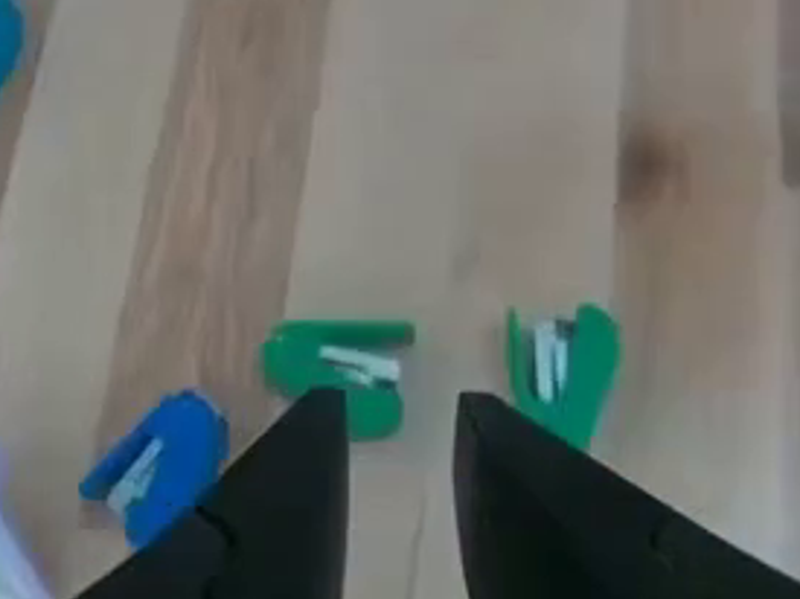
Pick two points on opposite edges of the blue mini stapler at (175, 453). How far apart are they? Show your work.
Actual size ≈ 3.6 cm
Edge pixels: (116, 512), (217, 412)
Size in pixels = √((217 - 116)² + (512 - 412)²) = 142 px
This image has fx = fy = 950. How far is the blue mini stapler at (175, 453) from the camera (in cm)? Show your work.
Depth = focal length · actual size / size in pixels = 950 · 3.6 / 142 = 24.1 cm
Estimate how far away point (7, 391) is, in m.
0.266
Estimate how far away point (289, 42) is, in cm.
28.9
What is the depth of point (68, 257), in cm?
27.7
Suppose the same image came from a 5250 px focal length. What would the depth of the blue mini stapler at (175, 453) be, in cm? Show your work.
Depth = focal length · actual size / size in pixels = 5250 · 3.6 / 142 = 133.1 cm
